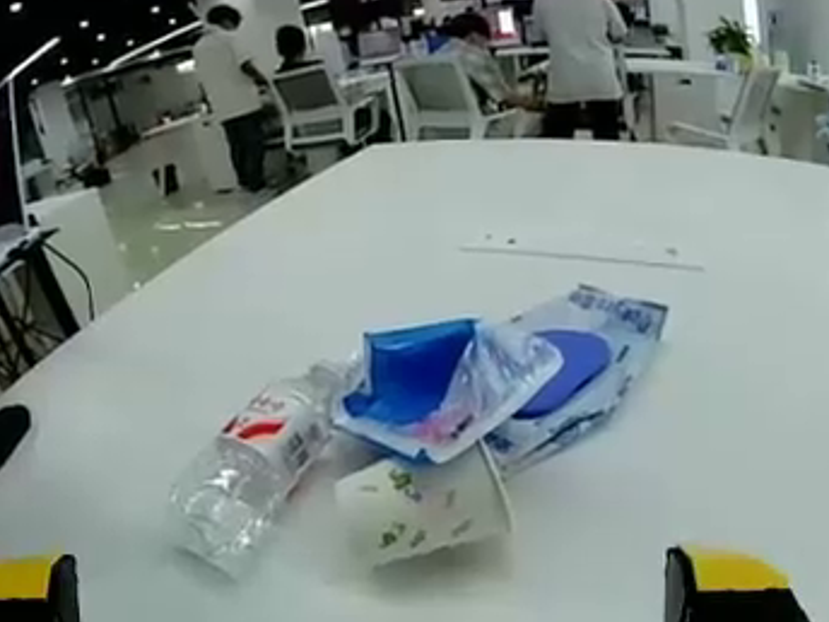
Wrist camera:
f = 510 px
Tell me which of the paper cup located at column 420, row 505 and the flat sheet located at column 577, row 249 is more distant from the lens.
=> The flat sheet
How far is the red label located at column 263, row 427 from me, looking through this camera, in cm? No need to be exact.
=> Roughly 31 centimeters
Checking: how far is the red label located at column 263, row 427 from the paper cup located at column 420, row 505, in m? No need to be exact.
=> Roughly 0.12 meters
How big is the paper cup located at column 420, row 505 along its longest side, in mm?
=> Roughly 85 millimeters
